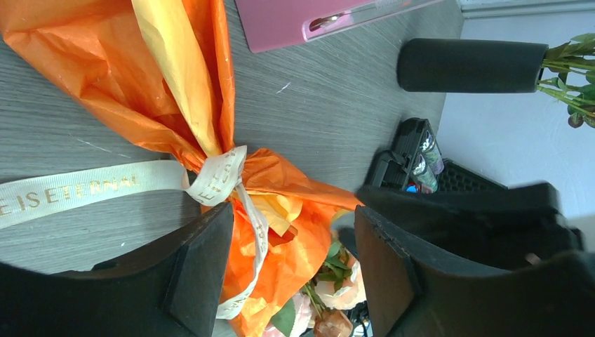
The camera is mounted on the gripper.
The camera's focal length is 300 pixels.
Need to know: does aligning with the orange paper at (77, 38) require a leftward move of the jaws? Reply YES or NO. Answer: YES.
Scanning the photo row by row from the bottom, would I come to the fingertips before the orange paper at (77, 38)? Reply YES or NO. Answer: YES.
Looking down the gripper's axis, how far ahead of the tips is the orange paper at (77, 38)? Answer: About 3.1 inches.
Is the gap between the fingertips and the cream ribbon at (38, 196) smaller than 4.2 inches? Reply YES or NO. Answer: NO.
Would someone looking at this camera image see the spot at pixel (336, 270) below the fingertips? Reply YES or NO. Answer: YES.
